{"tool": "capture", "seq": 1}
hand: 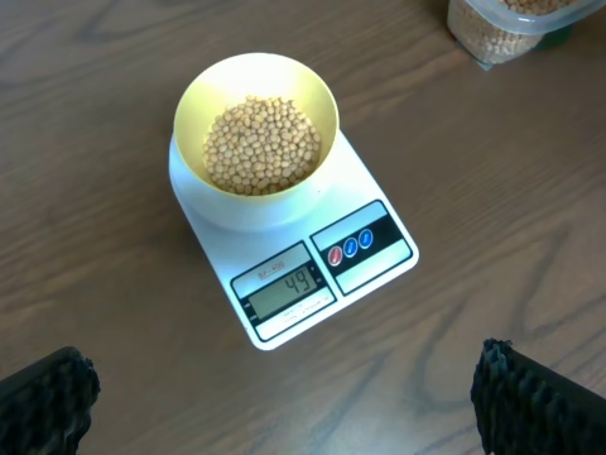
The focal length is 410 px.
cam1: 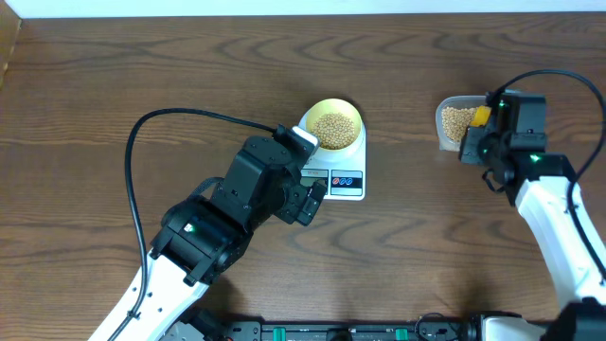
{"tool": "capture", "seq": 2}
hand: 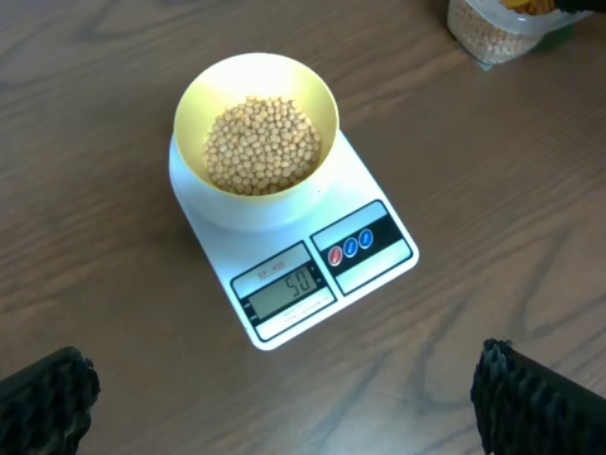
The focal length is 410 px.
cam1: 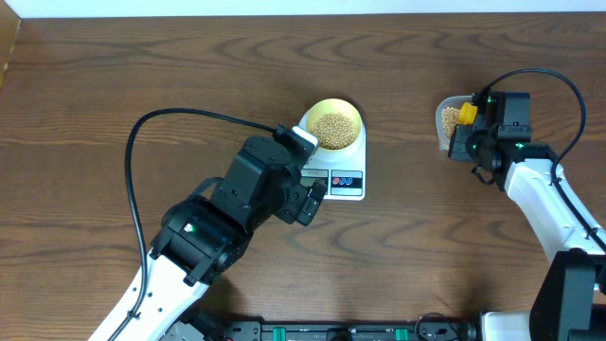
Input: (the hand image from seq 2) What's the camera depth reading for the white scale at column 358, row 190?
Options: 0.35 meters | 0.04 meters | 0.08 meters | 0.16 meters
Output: 0.35 meters
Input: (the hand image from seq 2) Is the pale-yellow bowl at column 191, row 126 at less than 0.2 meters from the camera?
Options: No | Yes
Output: No
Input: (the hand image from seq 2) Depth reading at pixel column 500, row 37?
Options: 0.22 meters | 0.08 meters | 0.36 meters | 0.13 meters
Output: 0.36 meters
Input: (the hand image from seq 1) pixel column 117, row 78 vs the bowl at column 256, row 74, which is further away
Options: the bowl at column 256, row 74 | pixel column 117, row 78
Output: pixel column 117, row 78
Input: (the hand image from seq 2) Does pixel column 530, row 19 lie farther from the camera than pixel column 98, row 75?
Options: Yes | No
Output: No
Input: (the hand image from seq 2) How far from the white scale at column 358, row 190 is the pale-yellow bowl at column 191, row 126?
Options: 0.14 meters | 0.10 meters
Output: 0.14 meters
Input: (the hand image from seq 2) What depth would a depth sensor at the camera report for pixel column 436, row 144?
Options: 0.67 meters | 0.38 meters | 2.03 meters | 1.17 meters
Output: 0.38 meters
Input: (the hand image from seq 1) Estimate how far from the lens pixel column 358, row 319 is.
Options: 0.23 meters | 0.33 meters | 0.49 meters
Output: 0.33 meters
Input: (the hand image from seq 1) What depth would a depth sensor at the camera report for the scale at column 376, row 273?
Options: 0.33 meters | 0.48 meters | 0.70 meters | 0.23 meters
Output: 0.33 meters
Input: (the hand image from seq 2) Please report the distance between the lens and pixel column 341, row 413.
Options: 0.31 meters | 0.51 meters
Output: 0.31 meters
